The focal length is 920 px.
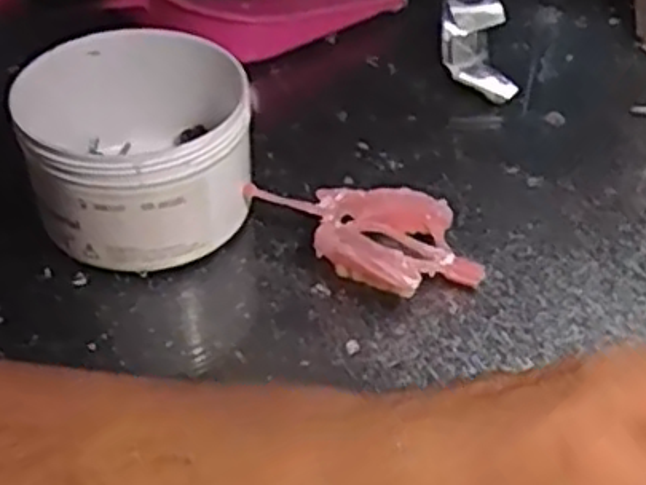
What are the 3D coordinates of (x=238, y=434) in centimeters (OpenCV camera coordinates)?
(-2.1, 4.7, 22.4)

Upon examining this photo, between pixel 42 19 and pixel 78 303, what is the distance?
0.518 ft

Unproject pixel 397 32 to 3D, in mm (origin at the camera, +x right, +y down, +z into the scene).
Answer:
(42, -116, 514)

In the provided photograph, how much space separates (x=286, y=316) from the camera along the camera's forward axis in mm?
356

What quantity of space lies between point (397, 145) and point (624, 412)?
27.7 centimetres

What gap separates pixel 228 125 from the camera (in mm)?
348

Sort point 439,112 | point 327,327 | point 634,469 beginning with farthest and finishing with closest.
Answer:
point 439,112 → point 327,327 → point 634,469

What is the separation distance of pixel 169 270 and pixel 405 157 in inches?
5.09

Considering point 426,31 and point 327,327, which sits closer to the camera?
point 327,327

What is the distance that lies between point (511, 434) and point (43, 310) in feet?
0.757

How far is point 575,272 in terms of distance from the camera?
0.381 meters

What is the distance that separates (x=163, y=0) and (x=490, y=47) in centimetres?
17.6

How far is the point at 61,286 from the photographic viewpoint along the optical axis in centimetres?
37.6

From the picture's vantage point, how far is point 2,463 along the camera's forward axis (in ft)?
0.763

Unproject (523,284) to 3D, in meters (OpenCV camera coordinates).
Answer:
(0.082, 0.017, 0.373)

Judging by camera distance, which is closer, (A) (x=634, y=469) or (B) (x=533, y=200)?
(A) (x=634, y=469)

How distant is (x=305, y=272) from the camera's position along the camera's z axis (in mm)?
381

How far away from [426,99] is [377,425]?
0.923 feet

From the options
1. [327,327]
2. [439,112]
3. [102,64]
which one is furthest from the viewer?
[439,112]

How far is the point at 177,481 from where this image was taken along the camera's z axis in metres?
0.219

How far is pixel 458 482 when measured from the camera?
19.4 cm

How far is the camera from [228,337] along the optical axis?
1.159ft

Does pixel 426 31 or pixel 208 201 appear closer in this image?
pixel 208 201
